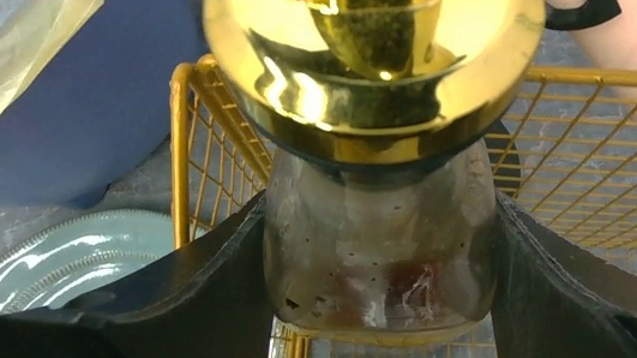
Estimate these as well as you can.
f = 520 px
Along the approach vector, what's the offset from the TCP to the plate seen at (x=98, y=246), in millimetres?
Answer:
72 mm.
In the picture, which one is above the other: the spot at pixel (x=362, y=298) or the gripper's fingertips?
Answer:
The gripper's fingertips.
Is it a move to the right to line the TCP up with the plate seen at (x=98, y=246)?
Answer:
No.
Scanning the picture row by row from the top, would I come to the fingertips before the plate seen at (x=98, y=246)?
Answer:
Yes.
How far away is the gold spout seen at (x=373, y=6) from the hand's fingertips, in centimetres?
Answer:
9.1 cm.
